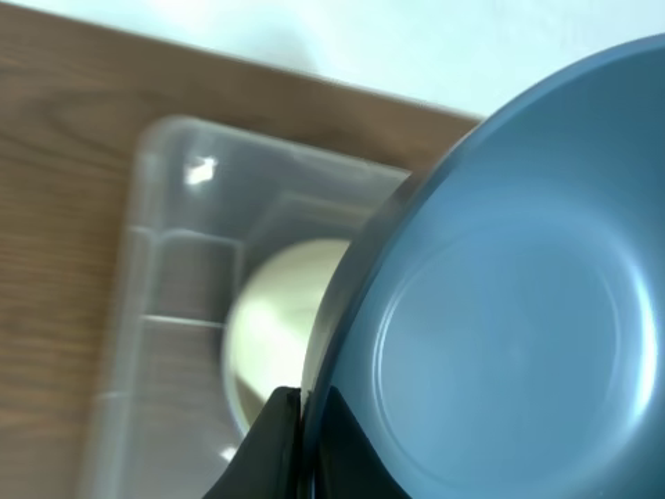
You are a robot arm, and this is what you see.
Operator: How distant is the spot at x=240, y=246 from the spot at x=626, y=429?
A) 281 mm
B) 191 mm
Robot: A)
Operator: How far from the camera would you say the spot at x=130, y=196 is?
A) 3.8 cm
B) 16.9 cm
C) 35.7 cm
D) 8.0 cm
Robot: C)
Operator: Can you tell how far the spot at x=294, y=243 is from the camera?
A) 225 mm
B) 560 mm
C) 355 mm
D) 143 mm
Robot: C)
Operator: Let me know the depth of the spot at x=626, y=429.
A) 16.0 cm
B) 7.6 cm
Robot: A)
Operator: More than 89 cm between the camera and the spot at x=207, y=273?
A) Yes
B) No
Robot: B)
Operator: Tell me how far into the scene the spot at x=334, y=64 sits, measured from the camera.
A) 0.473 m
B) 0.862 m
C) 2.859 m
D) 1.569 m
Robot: A)
